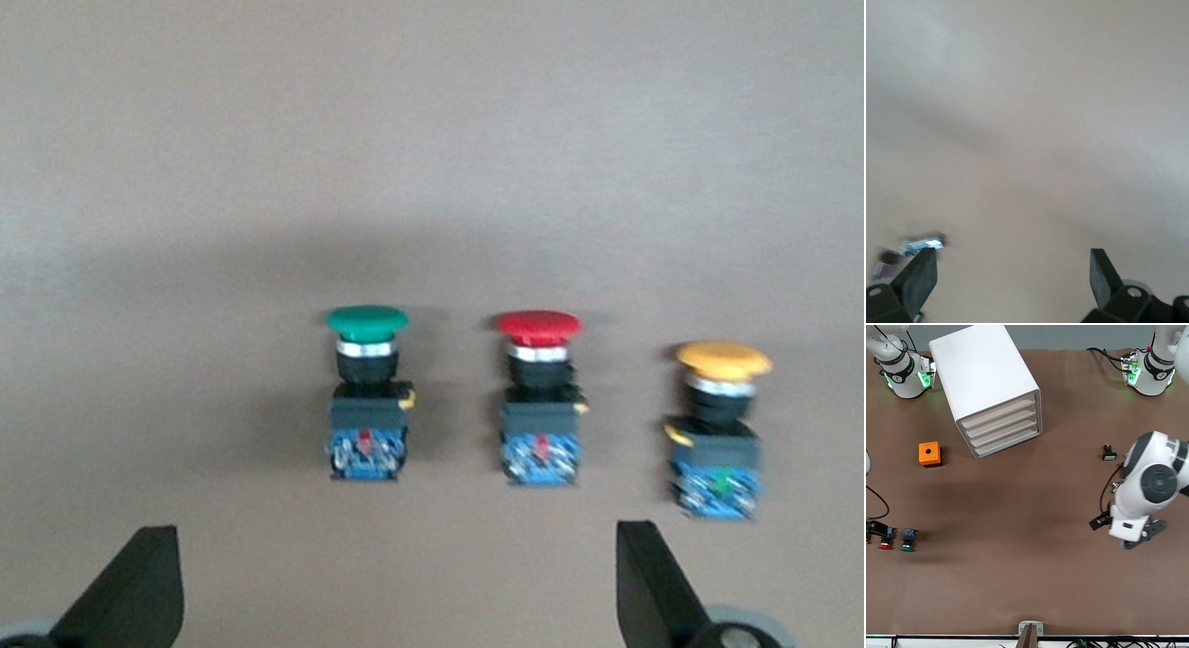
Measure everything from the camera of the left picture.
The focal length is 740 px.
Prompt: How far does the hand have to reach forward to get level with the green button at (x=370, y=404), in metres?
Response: roughly 0.171 metres

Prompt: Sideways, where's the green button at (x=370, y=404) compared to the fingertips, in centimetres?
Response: left: 2.2 centimetres

